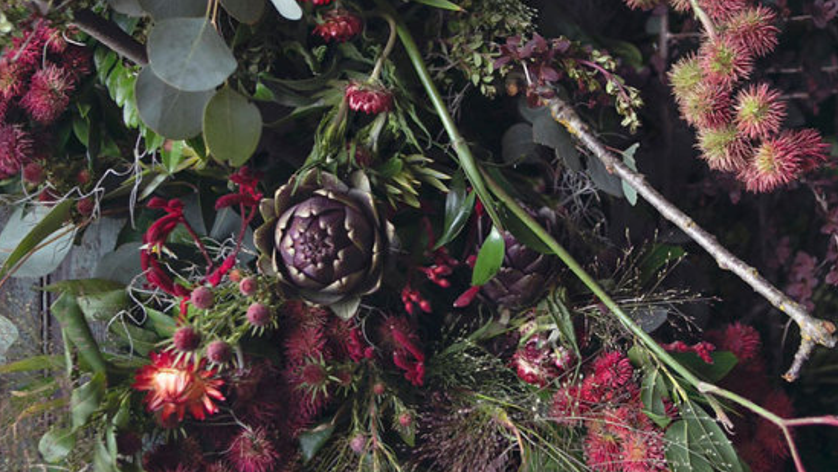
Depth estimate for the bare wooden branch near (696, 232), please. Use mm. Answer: 943 mm
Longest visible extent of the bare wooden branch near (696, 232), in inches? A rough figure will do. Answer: 9 in
